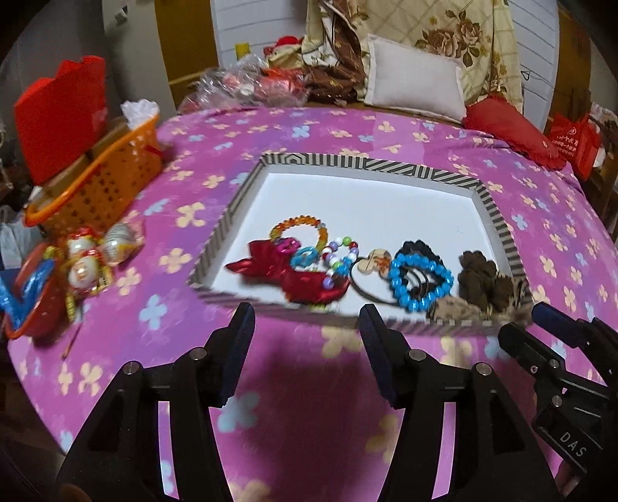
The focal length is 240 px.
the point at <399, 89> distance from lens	26.0 in.
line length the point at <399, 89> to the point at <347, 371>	35.2 in.
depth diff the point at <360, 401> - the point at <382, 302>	-2.0 in.
